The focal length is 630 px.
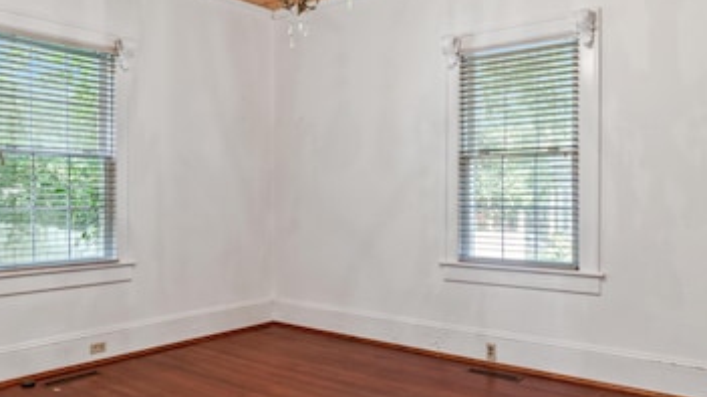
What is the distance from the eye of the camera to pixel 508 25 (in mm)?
4721

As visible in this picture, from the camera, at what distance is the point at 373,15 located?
5.57 meters

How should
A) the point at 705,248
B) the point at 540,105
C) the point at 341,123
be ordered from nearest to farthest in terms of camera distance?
the point at 705,248 → the point at 540,105 → the point at 341,123

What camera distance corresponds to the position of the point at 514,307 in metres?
4.66

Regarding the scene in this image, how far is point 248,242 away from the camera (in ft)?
19.7

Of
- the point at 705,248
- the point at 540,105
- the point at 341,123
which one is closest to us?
the point at 705,248

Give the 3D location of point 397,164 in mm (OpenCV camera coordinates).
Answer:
(374, -284, 5350)

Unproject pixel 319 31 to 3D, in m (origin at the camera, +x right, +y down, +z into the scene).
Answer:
(-0.32, -1.55, 5.95)

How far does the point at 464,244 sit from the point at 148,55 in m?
2.96

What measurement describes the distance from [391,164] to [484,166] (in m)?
0.87

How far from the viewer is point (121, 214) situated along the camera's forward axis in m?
4.94

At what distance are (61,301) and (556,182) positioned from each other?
3663 millimetres

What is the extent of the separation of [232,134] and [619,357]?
147 inches

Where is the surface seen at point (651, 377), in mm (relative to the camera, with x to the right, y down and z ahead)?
(1927, 1162, 4038)

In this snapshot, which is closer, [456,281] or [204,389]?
[204,389]

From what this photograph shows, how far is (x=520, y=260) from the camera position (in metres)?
4.67

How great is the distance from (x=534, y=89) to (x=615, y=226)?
3.74ft

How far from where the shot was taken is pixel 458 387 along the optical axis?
13.7ft

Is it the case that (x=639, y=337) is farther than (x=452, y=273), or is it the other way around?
(x=452, y=273)

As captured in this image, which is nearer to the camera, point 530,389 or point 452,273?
point 530,389

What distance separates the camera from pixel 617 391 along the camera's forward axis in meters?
4.11

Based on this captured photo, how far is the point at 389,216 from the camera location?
5.40m

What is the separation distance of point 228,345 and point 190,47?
101 inches
